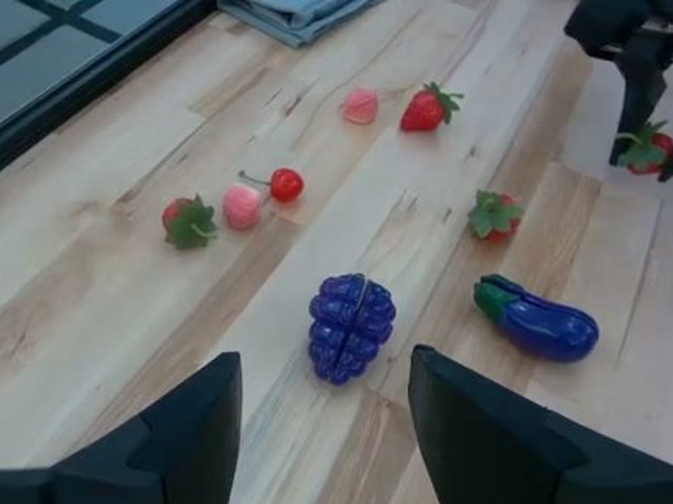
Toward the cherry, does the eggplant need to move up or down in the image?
up

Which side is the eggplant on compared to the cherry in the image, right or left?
right

